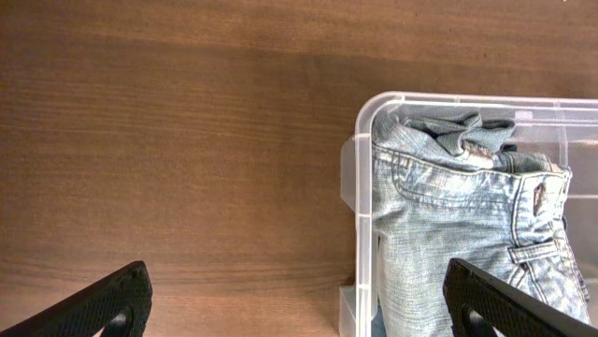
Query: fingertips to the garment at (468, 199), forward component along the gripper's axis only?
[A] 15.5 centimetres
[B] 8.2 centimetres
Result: A
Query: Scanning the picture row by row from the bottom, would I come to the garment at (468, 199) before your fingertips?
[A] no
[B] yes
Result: A
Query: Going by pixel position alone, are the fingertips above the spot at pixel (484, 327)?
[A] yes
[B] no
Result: A
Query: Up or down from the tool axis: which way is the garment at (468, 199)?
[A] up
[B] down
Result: B
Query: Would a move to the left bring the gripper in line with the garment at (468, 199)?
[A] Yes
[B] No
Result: B
